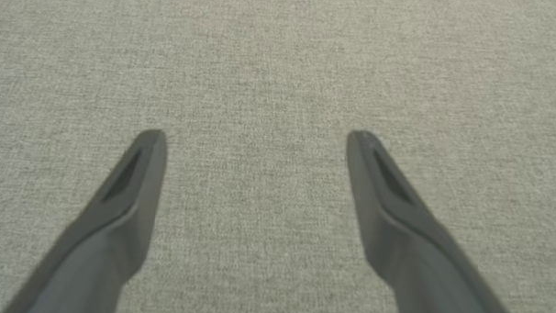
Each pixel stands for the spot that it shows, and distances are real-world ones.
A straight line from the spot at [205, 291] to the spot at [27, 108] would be 0.117 m long.
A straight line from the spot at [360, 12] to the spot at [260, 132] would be 0.117 m long.
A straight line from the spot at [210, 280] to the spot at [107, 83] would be 0.108 m long.
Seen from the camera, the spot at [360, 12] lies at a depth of 0.268 m.
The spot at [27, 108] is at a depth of 0.194 m.
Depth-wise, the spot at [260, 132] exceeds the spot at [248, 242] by 0.029 m.
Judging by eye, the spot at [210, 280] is 0.163 m from the camera.
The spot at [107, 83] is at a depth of 0.208 m.
